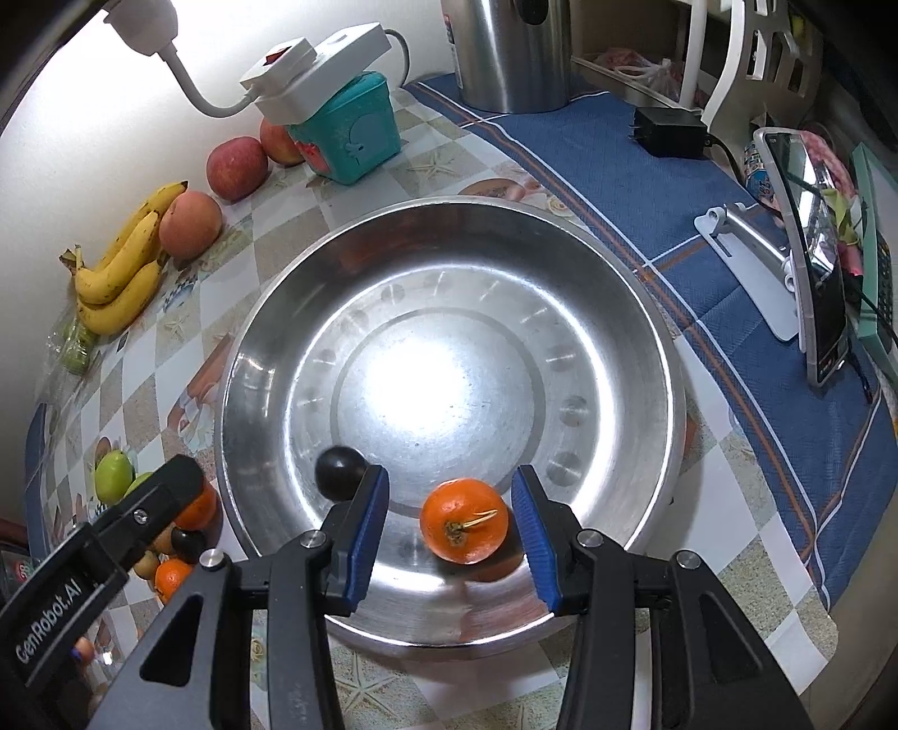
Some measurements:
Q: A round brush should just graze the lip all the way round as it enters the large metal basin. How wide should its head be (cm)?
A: 22.2
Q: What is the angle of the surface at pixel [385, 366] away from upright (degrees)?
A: 89
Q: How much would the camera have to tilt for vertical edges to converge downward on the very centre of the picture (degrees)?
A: 24
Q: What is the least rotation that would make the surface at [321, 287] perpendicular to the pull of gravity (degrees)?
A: 53
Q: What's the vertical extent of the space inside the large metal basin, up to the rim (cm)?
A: 3.2
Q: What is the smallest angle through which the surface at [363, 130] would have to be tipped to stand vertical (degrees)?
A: 3
